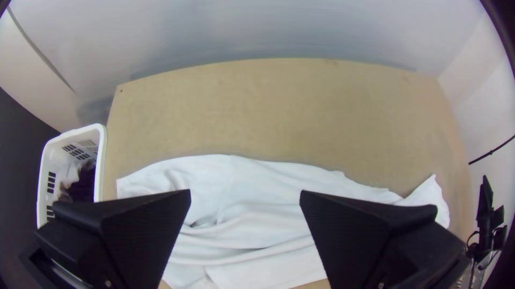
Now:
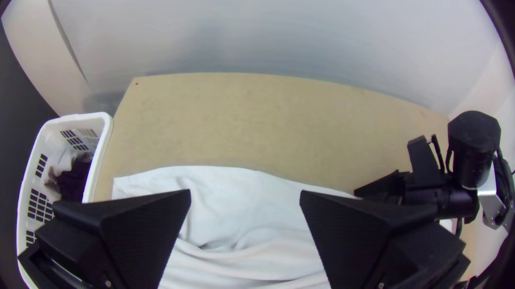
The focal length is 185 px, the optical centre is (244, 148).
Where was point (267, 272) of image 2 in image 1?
[245, 242]
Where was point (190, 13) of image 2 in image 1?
[156, 16]
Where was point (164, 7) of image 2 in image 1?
[132, 16]
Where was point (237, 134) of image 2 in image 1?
[212, 123]
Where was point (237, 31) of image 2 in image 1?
[204, 24]
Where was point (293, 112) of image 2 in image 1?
[263, 95]
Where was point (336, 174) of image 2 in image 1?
[308, 149]
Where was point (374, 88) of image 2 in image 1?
[352, 55]
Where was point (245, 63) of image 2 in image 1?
[219, 51]
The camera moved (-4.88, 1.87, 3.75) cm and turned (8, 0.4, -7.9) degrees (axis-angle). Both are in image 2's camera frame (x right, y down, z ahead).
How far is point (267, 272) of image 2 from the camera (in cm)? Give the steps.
In image 1: (245, 242)
Lens distortion: too large to triangulate
Depth by eye ≈ 18.2 cm
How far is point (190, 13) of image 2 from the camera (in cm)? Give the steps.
In image 1: (156, 16)
Lens distortion: too large to triangulate
Depth by eye ≈ 36.2 cm
